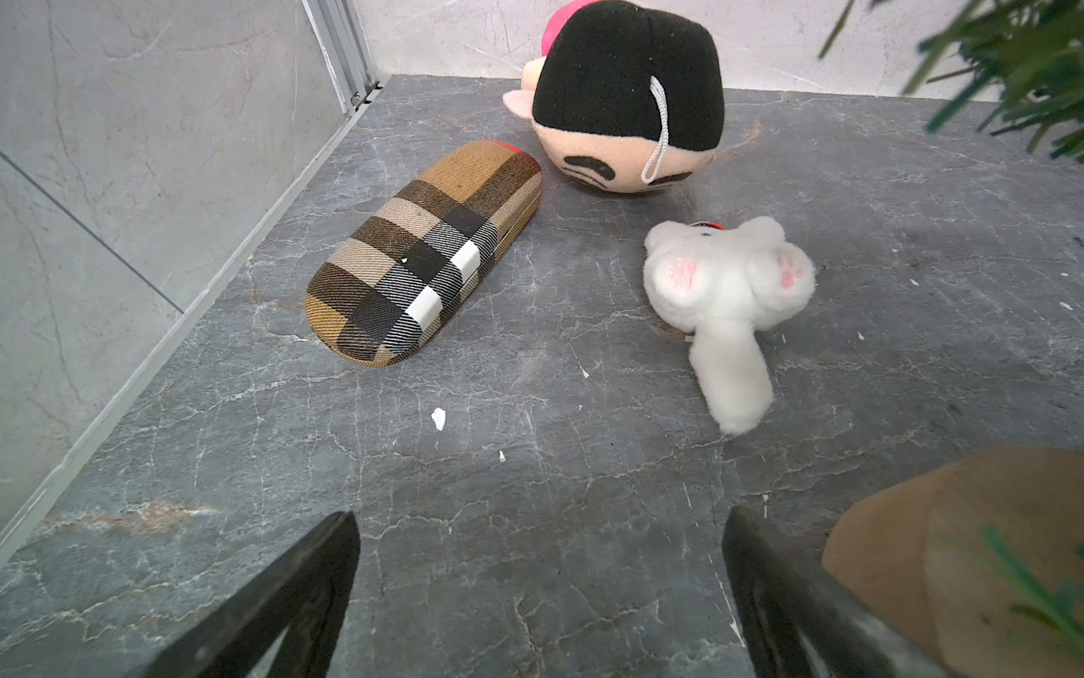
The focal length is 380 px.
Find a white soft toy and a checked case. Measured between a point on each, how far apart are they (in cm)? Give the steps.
White soft toy: pixel (728, 294), depth ≈ 16.7 cm
Checked case: pixel (429, 252), depth ≈ 18.8 cm
Offset in the image plane ≈ 13.9 cm
Depth offset = 18.8 − 16.7 = 2.1 cm
Total distance = √(offset in the image plane² + depth offset²) = √(13.9² + 2.1²) = 14.1 cm
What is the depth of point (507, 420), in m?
0.172
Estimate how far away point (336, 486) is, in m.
0.158
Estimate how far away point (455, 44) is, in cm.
39.4
